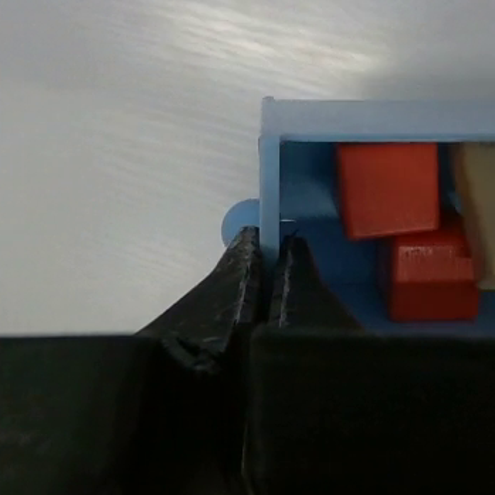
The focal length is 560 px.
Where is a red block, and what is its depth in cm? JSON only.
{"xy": [386, 179], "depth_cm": 16.3}
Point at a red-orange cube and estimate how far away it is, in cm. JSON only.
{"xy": [427, 278], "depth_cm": 16.9}
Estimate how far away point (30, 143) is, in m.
0.260
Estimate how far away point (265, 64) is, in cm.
23.5
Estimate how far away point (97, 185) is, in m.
0.257
